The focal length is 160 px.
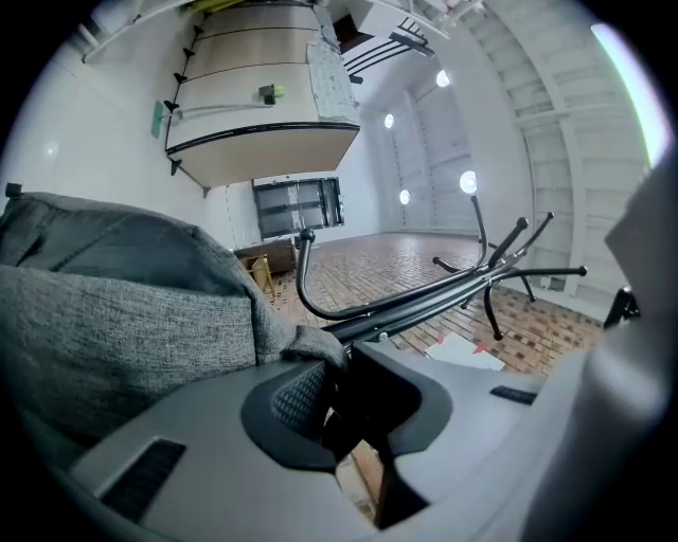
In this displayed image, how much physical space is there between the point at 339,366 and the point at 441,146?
5441 millimetres

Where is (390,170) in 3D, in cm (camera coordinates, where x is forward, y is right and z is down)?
(468.8, 166.5, -325.3)

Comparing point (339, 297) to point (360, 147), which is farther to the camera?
point (360, 147)

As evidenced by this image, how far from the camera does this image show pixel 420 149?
3.771 meters

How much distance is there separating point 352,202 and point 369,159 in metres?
1.664

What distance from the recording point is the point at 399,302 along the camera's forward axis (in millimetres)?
192

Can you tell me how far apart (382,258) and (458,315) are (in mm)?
1522

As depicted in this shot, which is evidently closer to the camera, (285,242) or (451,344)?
(451,344)

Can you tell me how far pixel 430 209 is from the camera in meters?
4.134

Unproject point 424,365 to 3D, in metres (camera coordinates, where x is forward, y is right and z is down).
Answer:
(0.065, 0.041, 0.047)

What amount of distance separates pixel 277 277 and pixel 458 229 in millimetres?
4341

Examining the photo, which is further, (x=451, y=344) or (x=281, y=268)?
(x=281, y=268)

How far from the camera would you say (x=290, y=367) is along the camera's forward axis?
7.3cm

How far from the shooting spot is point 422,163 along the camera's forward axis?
388.5cm

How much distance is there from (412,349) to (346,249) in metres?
2.765

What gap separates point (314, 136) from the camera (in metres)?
1.193

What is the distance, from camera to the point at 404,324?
0.564 ft

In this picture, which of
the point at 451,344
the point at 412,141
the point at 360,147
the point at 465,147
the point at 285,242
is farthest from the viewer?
the point at 360,147

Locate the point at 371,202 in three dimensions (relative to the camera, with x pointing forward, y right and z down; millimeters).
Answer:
(5028, 1035, -2200)

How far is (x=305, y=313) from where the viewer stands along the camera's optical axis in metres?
1.073

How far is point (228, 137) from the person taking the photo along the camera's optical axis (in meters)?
0.885

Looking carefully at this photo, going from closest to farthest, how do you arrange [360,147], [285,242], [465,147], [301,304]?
1. [301,304]
2. [285,242]
3. [465,147]
4. [360,147]

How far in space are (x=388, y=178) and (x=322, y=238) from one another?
2.972 meters
